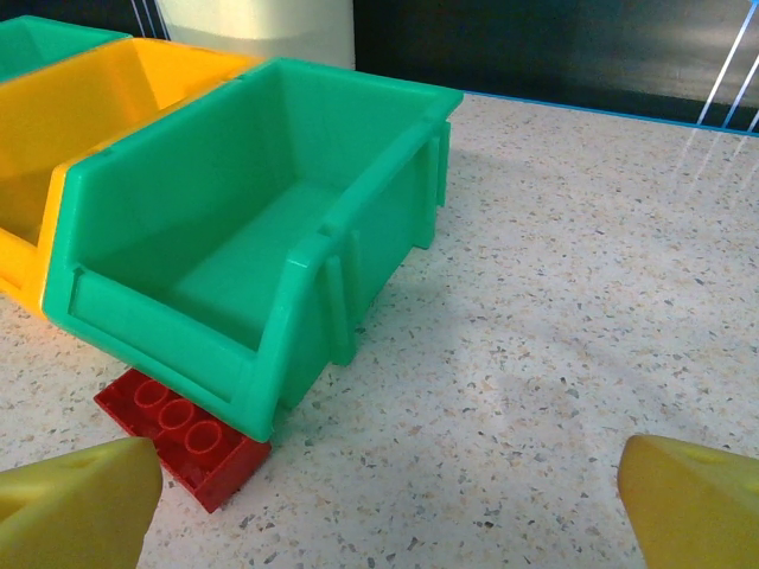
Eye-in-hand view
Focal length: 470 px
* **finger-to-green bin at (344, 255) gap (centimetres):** 9
